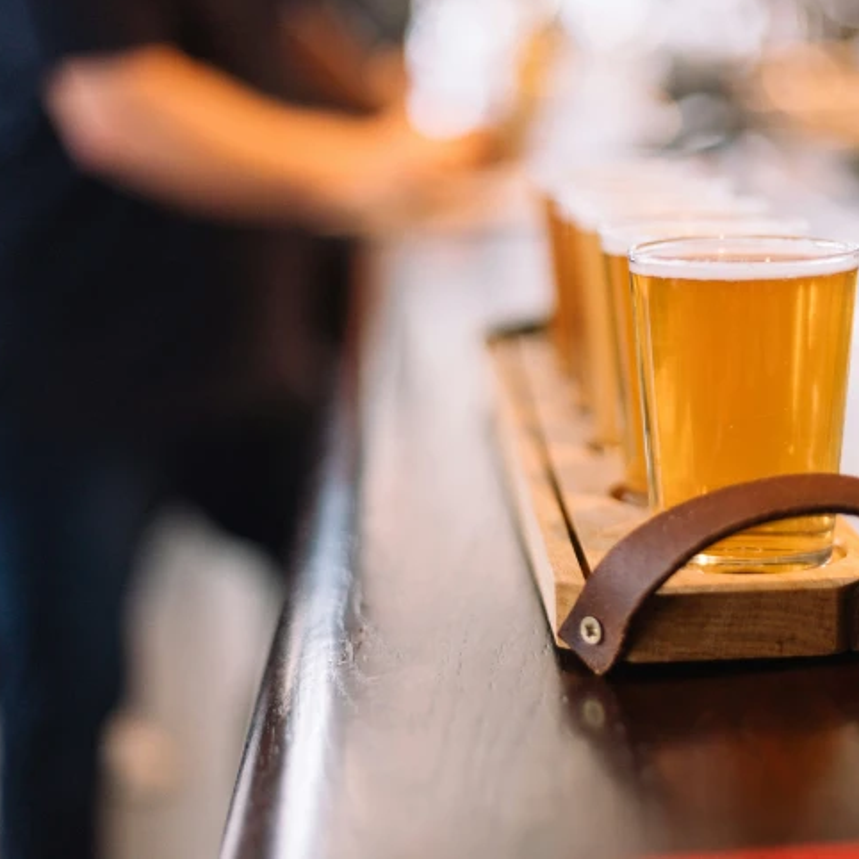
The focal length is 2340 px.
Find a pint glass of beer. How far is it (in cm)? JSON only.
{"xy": [745, 375], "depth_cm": 66.6}
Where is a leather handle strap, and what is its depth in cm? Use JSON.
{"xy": [717, 524], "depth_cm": 63.6}
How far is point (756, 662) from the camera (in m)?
0.662
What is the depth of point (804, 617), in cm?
65.9
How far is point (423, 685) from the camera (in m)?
0.653
